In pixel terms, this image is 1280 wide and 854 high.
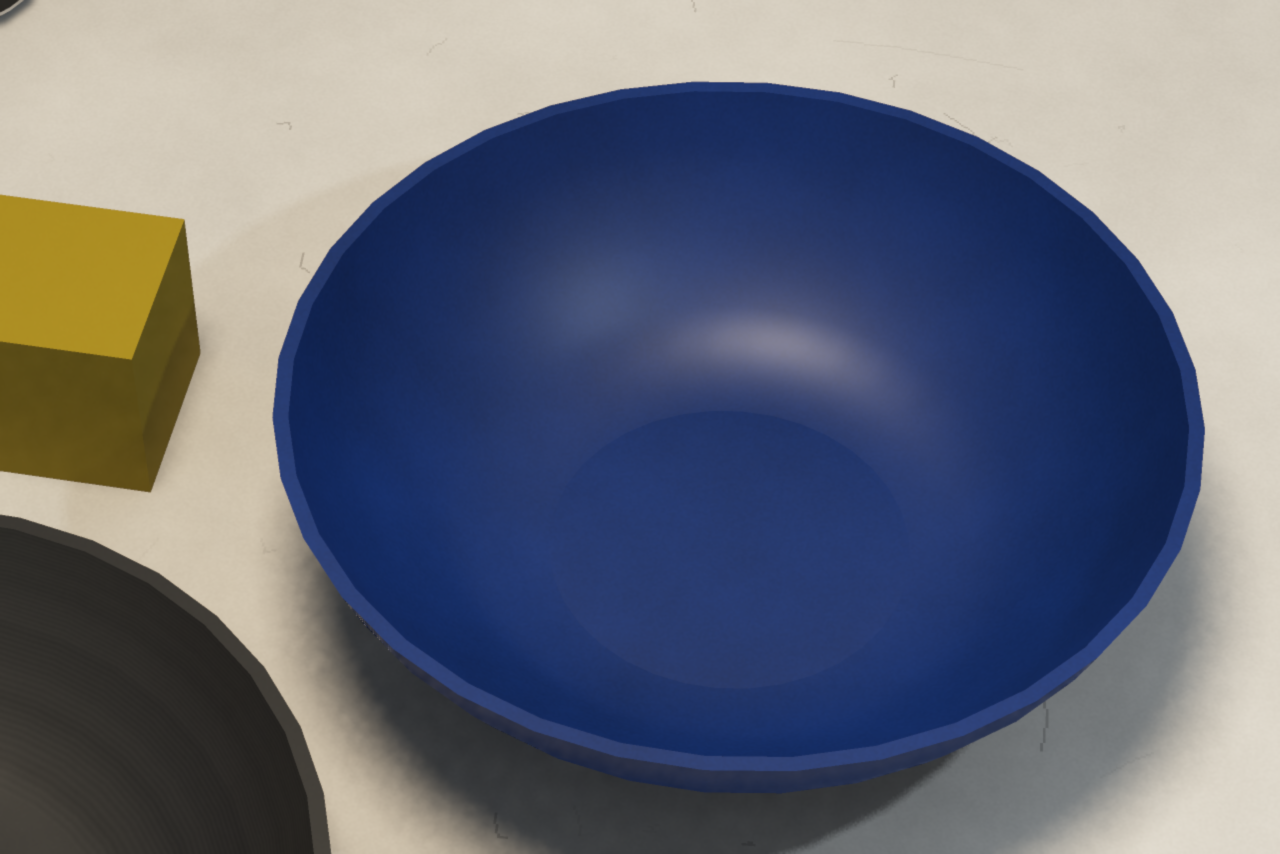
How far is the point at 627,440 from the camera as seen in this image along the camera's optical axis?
661 mm

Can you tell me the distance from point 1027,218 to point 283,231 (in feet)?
0.54

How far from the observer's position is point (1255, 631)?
25.03 inches

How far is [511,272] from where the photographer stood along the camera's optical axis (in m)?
0.66

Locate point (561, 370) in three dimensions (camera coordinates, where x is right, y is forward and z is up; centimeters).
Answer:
(-1.6, 66.6, 1.2)

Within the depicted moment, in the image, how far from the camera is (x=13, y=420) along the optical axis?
2.115 feet

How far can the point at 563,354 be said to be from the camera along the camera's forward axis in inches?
26.28

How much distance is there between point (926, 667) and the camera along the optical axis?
0.62m

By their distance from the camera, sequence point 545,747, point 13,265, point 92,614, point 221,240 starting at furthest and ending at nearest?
1. point 221,240
2. point 13,265
3. point 92,614
4. point 545,747

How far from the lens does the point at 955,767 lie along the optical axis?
61.2cm

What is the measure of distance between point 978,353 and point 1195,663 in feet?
0.26

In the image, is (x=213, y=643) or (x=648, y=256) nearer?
(x=213, y=643)

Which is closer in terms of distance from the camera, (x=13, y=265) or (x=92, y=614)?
(x=92, y=614)

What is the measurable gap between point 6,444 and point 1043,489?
8.25 inches

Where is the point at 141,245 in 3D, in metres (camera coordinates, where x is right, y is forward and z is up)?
(-0.100, 0.646, 0.037)

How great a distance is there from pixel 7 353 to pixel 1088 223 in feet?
0.71

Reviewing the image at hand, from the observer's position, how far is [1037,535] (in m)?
0.63

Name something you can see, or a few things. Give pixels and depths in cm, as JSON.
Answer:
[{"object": "bowl", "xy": [738, 433], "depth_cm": 66.3}]
